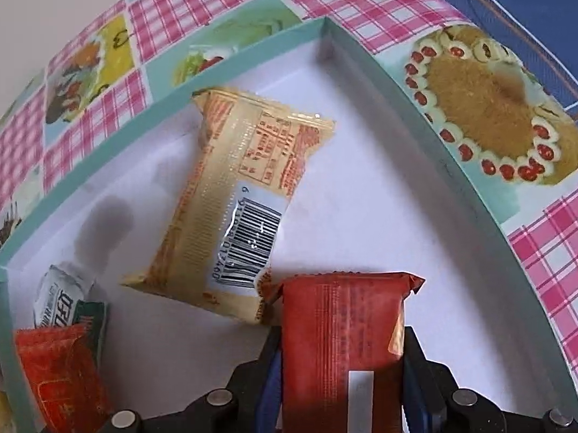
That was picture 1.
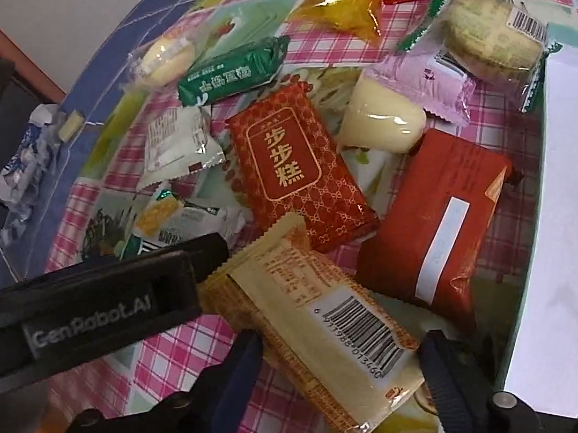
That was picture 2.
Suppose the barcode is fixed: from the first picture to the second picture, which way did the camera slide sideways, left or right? left
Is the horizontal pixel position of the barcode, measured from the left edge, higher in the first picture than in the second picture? no
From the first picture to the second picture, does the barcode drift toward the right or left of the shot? right
